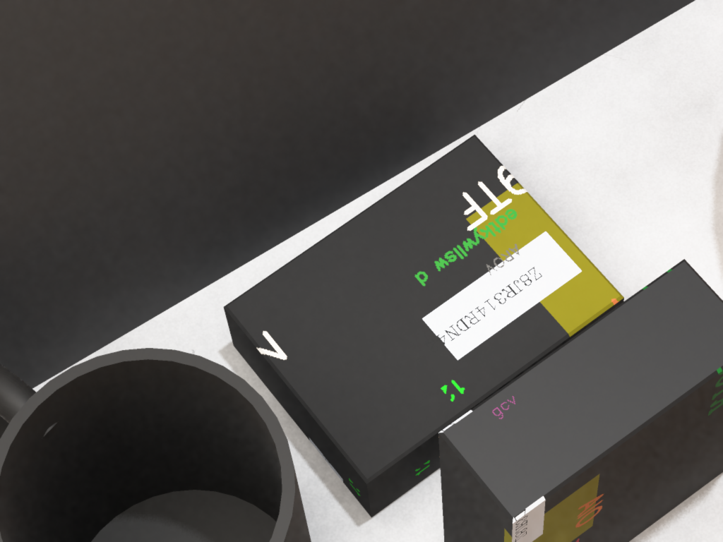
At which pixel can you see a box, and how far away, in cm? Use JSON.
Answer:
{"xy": [416, 317], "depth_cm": 56.5}

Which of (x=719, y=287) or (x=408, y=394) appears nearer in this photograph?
(x=408, y=394)

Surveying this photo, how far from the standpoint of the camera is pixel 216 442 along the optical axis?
53.5cm

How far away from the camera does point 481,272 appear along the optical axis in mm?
570

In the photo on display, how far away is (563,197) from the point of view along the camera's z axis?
61.0 cm

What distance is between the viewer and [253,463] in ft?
1.746

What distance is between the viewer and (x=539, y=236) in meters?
0.574

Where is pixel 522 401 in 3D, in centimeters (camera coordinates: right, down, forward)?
(3.8, 3.1, 48.9)

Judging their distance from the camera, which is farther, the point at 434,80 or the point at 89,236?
the point at 434,80

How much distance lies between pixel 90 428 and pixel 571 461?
0.121 m

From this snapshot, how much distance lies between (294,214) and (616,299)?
0.098 m

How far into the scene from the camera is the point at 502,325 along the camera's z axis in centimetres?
56.2

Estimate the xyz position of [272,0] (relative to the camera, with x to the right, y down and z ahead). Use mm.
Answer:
(-21, -66, 505)

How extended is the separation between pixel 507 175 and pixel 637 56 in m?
0.074

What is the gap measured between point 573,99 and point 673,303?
0.140m

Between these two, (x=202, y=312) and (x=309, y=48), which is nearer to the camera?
(x=309, y=48)

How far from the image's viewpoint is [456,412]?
55.2cm

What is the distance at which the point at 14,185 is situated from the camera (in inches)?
19.85
